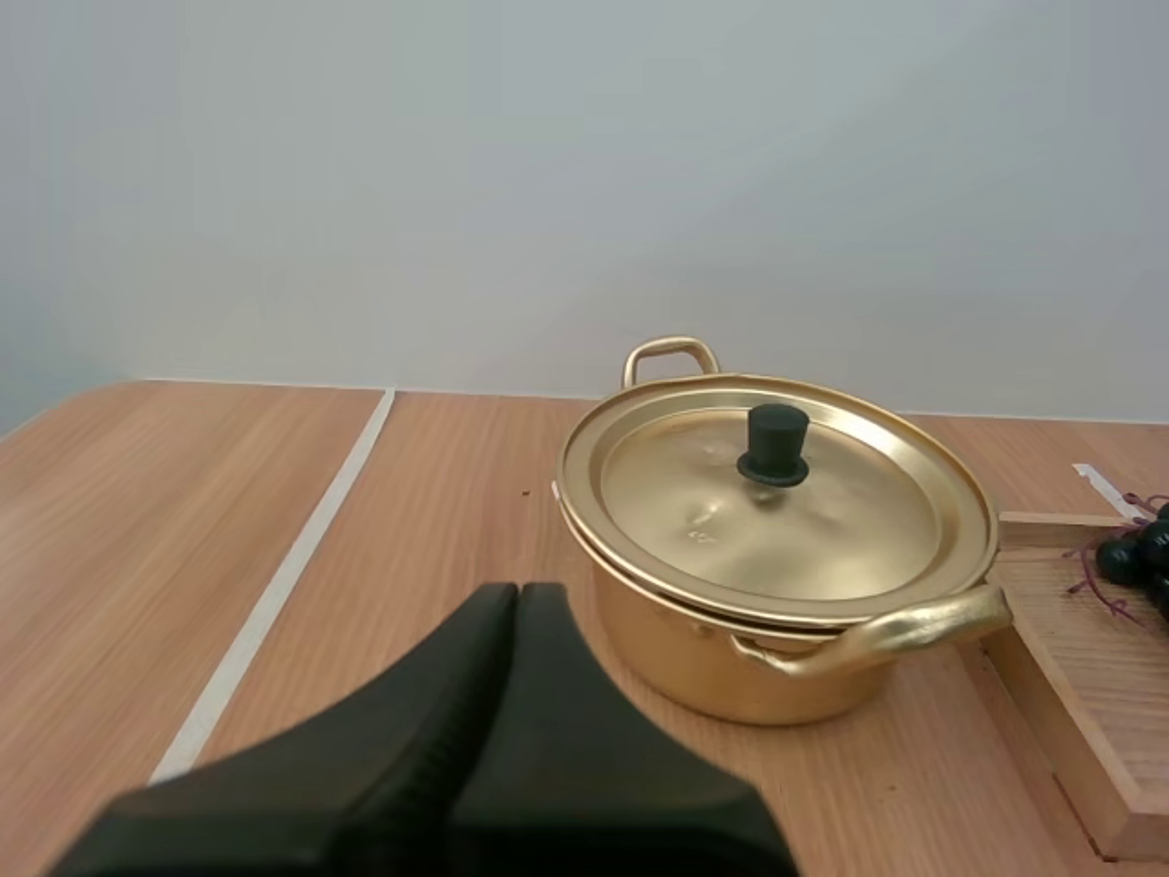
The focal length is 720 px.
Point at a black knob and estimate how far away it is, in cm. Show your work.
Position in the image: (777, 444)
Endpoints: (772, 402), (772, 485)
Apparent size = 485 - 402 = 83 px
True size ≈ 3.2 cm
Depth = focal length × true size / apparent size = 720 × 3.2 / 83 = 27.8 cm
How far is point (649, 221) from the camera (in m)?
0.436
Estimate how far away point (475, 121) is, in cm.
40.9
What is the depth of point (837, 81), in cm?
39.2
